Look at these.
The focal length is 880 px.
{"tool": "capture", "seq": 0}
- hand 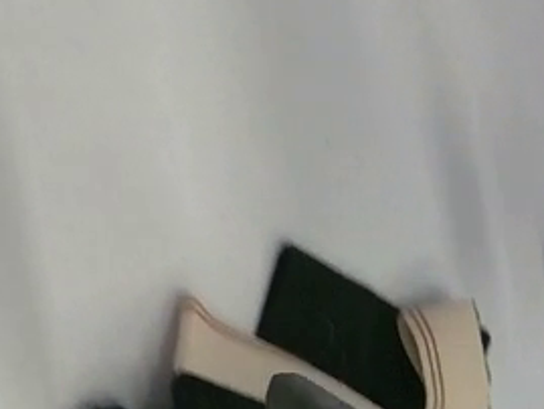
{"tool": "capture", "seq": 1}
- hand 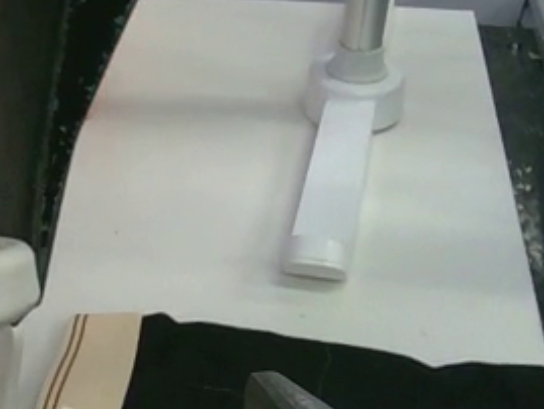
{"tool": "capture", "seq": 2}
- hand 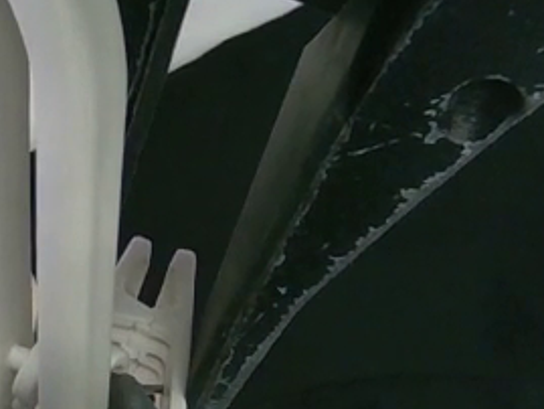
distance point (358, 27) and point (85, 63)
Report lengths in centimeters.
5.1 cm.
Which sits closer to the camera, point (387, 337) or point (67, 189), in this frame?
Point (67, 189).
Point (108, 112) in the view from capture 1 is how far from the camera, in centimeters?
55.9 cm.
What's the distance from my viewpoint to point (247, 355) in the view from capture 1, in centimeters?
38.6 cm.
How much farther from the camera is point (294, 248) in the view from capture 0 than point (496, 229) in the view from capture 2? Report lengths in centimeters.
8.9 cm.
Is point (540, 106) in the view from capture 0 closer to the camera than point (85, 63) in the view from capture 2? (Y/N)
N.
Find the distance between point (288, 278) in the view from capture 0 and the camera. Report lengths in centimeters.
38.2 cm.
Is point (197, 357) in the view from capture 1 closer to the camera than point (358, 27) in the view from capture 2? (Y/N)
N.
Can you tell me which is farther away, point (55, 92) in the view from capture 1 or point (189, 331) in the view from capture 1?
Point (189, 331) in the view from capture 1.
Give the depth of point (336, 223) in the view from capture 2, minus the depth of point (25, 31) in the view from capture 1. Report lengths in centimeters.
-4.5 cm.
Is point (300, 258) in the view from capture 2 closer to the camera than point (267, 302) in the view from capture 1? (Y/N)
Y.
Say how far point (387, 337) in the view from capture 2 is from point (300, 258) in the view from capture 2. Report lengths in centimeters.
17.9 cm.
